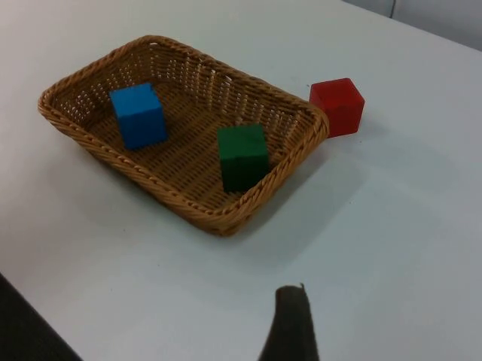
What's the range from the camera to the red cube at 338,105? Answer: 52.7 centimetres.
What's the range from the camera to the blue cube at 137,114? Answer: 50.7 centimetres.
What's the range from the camera to the green cube at 242,156? Answer: 45.5 centimetres.
How wide is the blue cube at 137,114, so I know how far to open the claw? Answer: 5.0 centimetres.
